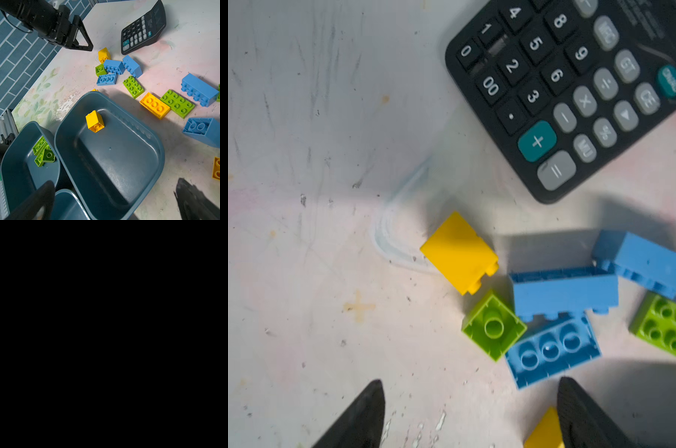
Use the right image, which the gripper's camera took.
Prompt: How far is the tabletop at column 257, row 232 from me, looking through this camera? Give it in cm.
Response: About 18.7 cm from the camera.

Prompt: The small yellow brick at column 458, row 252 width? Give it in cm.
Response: It measures about 3.9 cm.

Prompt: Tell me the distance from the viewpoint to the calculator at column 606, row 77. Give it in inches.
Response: I'd say 5.6 in.

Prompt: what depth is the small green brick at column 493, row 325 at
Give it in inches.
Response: Around 6.8 in.

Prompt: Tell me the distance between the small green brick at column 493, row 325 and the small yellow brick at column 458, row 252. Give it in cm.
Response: Roughly 5.6 cm in a straight line.

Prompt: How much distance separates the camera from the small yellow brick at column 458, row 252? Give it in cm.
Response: Somewhere near 15.4 cm.

